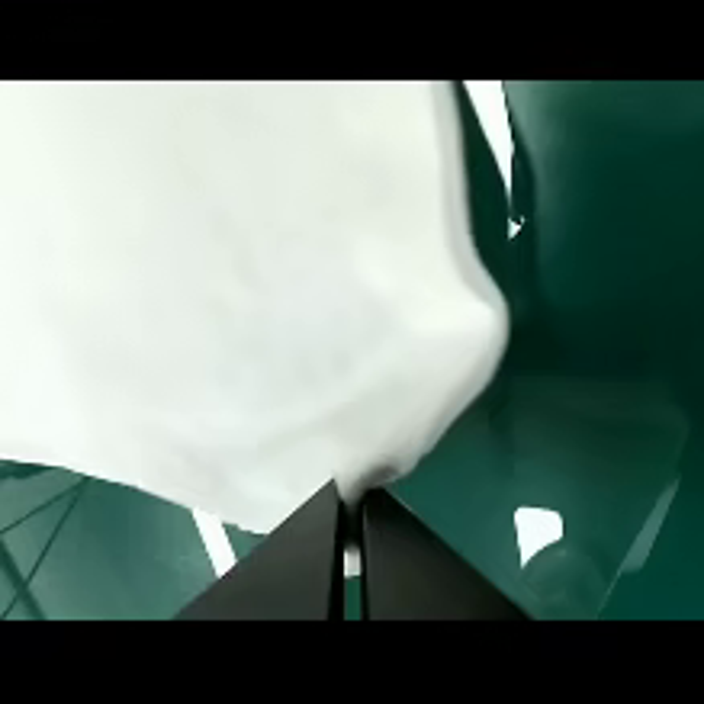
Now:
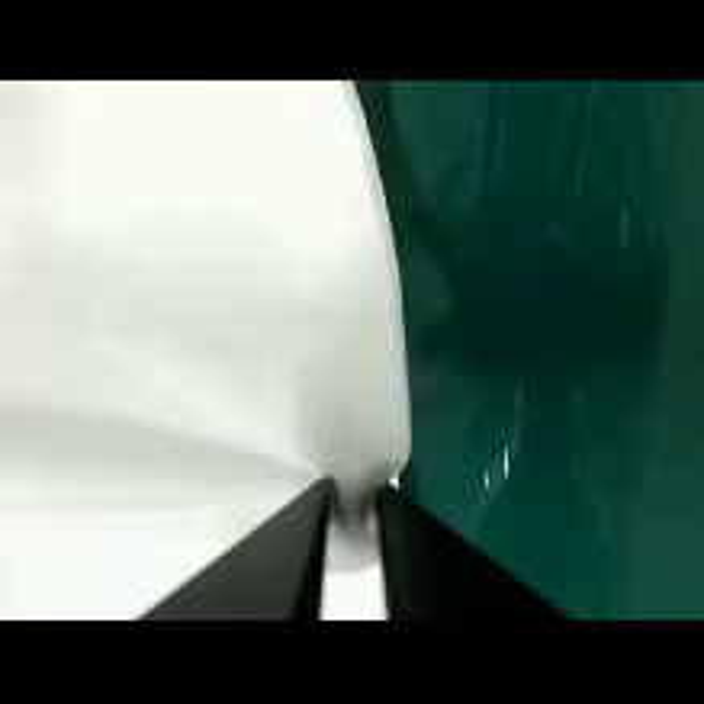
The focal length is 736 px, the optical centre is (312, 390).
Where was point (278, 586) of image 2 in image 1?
on the gripper
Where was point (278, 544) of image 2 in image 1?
on the gripper
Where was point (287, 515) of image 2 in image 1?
on the gripper
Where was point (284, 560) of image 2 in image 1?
on the gripper
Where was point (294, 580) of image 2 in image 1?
on the gripper
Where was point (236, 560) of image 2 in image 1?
on the gripper
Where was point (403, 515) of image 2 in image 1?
on the gripper
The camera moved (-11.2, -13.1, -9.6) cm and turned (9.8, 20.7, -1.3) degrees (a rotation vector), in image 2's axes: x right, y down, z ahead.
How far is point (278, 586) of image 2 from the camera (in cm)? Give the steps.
Match in image 1: it moves with the camera, so can't triangulate
Depth by eye ≈ 11.6 cm
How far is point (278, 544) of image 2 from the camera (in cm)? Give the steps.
Match in image 1: it moves with the camera, so can't triangulate
Depth by eye ≈ 12.9 cm
